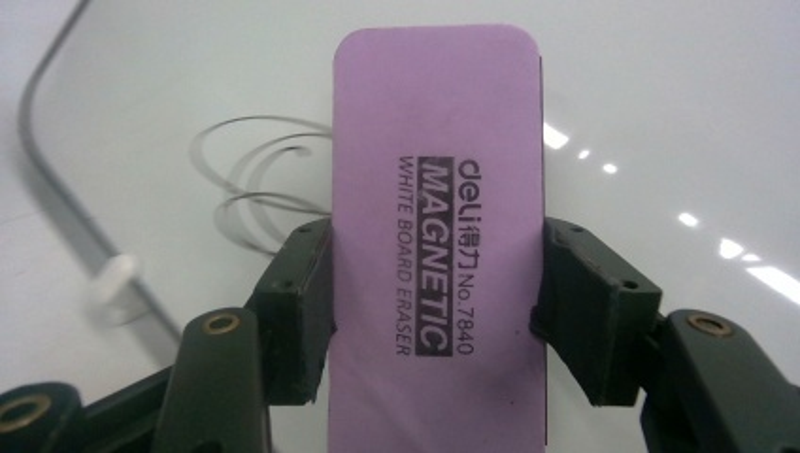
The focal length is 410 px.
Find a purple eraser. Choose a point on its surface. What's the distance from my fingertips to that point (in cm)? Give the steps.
Where the fingertips would meet: at (431, 249), depth ≈ 11.2 cm
Purple eraser: at (436, 353), depth ≈ 8.9 cm
Ahead = object depth − fingertip depth = 8.9 − 11.2 = -2.3 cm
Right of the fingertips ≈ -0.1 cm
Down from the fingertips ≈ 2.1 cm
Total distance = √(ahead² + right² + down²) = √((-2.3)² + (-0.1)² + 2.1²) = 3.1 cm
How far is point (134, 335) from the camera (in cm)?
17.7
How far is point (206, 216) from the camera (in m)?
0.159
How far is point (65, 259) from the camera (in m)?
0.191
